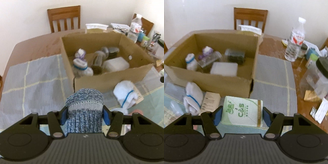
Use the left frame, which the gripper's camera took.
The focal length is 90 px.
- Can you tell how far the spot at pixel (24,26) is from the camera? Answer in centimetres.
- 80.6 cm
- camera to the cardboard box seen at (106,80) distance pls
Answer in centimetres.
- 22.8 cm
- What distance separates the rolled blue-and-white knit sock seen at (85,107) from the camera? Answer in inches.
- 4.8 in
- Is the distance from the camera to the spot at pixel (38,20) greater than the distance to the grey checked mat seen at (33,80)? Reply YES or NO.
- YES
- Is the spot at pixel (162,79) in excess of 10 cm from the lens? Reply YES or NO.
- YES
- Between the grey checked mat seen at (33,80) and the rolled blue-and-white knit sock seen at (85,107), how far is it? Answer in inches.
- 10.6 in
